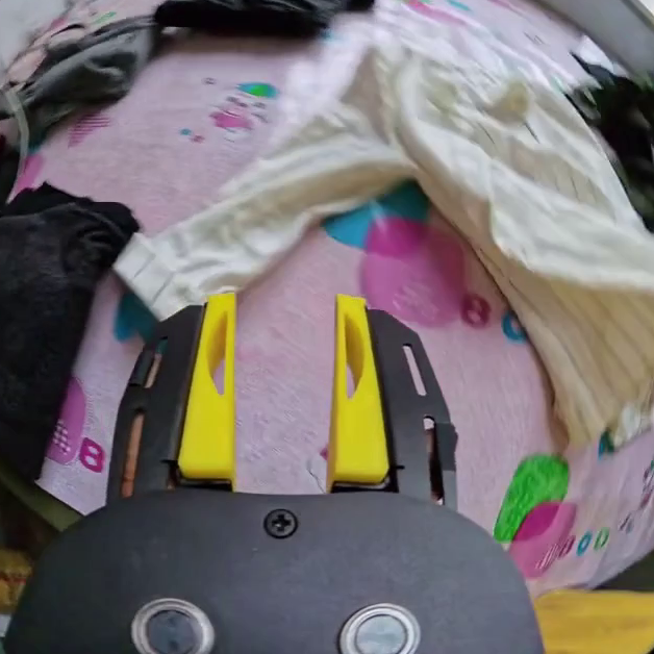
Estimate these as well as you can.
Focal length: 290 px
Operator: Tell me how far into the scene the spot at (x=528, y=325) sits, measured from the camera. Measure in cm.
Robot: 26.0
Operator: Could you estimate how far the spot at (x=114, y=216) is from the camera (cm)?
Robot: 20.6
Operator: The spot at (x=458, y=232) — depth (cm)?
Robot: 28.1
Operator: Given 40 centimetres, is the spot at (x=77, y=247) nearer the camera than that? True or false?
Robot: True.
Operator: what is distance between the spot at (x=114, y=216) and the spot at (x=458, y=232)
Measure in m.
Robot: 0.338
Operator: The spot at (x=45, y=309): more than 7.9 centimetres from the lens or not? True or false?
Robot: True.
